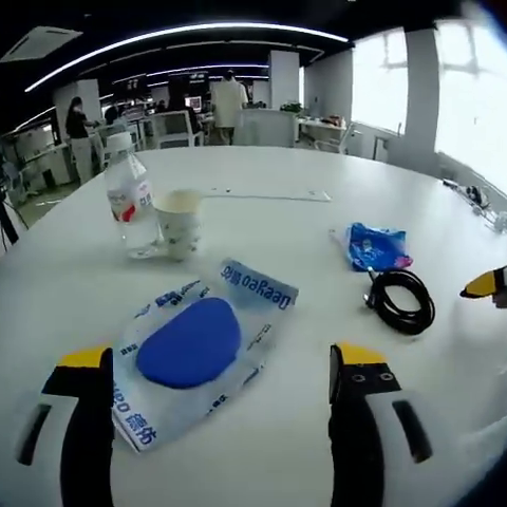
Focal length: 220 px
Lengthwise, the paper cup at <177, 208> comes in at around 9.5 centimeters.
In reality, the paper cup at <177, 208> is 5.0 centimeters wide.
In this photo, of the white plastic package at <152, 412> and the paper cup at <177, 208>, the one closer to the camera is the white plastic package.
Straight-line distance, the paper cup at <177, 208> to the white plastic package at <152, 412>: 22.4 centimeters.
